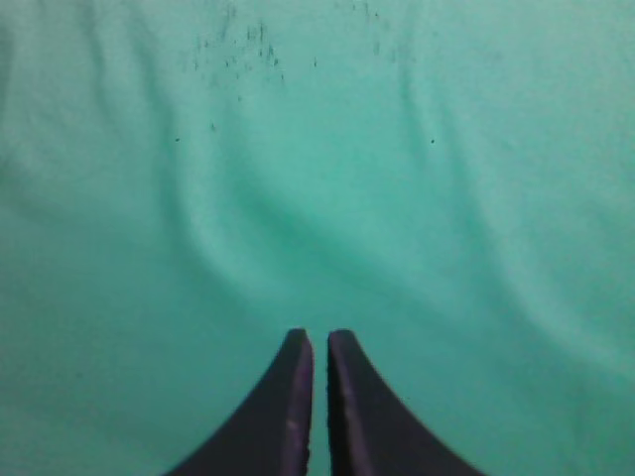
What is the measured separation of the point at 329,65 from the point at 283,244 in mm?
104

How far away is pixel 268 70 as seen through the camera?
0.899 ft

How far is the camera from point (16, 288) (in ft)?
0.837

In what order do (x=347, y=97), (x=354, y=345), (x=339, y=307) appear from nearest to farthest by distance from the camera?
(x=354, y=345) → (x=339, y=307) → (x=347, y=97)

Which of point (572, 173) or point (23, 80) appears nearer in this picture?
point (572, 173)

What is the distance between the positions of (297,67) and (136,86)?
9.1cm

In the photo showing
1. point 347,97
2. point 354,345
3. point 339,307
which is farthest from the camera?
point 347,97

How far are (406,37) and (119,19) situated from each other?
16.5cm

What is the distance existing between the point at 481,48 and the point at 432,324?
154mm

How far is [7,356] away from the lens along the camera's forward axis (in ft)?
0.811

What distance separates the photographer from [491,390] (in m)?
0.235

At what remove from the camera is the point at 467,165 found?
0.846ft

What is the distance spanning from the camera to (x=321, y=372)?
0.788 feet

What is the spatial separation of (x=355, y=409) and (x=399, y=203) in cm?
18.2

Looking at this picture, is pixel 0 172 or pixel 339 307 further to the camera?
pixel 0 172

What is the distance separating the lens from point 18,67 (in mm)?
282

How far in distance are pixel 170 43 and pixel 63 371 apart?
18.5cm

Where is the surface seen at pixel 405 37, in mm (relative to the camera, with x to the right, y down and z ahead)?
(48, -103, 274)

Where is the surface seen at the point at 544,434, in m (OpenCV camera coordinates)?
(0.105, 0.100, 0.230)

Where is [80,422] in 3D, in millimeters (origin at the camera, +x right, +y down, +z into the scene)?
(-116, 98, 240)

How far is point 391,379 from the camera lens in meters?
0.238

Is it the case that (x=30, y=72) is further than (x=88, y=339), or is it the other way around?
(x=30, y=72)

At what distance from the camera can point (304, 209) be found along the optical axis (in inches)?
10.11
